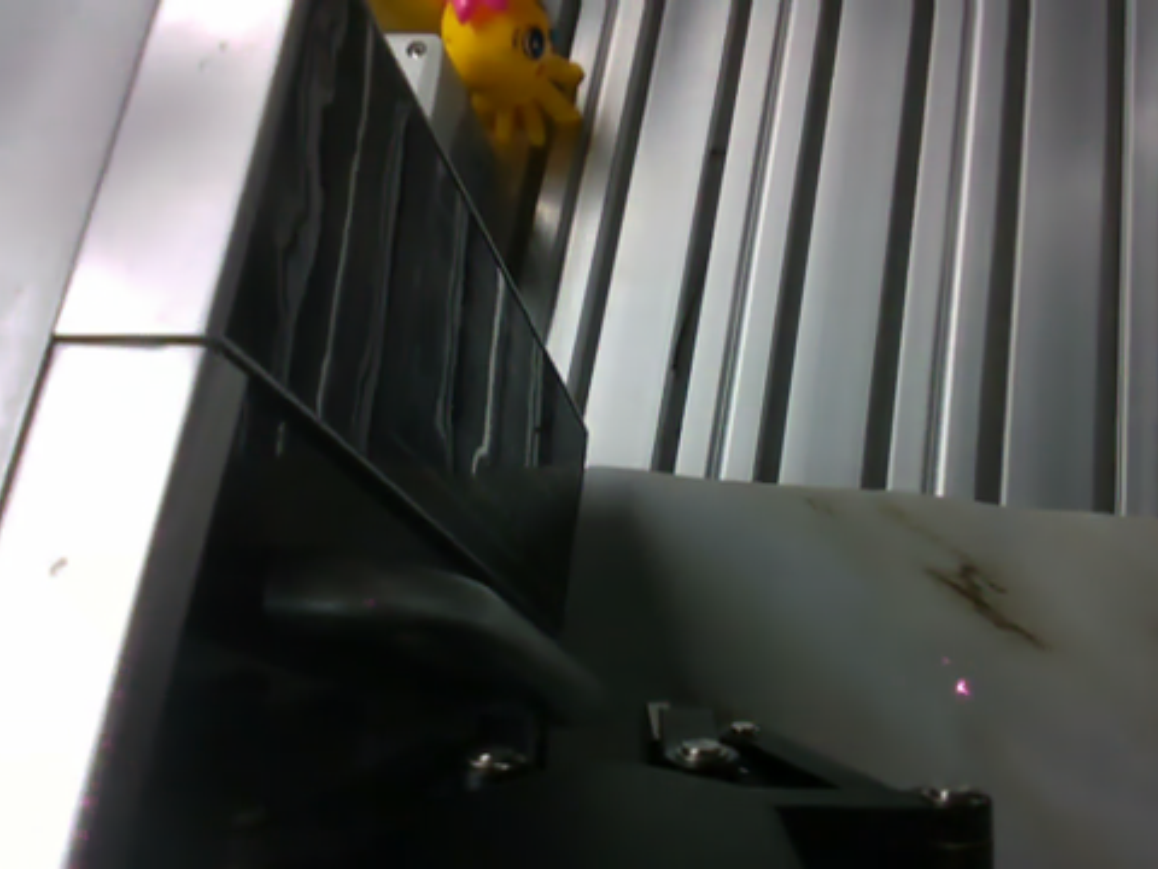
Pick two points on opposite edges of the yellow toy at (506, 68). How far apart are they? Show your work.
True span ≈ 4.0 cm
Edge pixels: (467, 88), (551, 46)
Span in pixels = √((551 − 467)² + (88 − 46)²) = 94 px
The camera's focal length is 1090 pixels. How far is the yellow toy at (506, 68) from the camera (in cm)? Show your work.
Distance from the camera = focal length × true span / span in pixels = 1090 × 4.0 / 94 = 46.4 cm
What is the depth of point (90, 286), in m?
0.161
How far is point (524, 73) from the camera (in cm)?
46.0
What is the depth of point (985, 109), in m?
0.458
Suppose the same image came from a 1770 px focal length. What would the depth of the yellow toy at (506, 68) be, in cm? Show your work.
Distance from the camera = focal length × true span / span in pixels = 1770 × 4.0 / 94 = 75.3 cm
